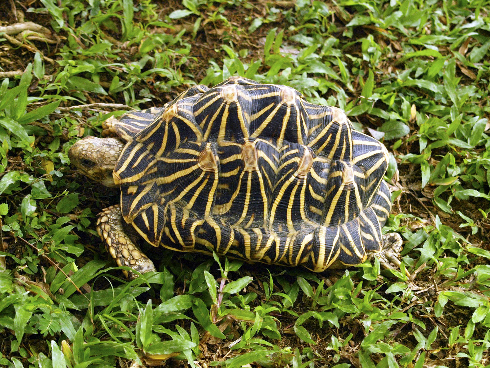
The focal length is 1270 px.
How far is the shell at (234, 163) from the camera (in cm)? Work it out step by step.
Edges: (116, 162), (390, 203)
Real size ≈ 24.6 cm
Apparent size = √((390 - 116)² + (203 - 162)²) = 277 px
Distance = focal length · real size / apparent size = 1270 · 24.6 / 277 = 112.8 cm
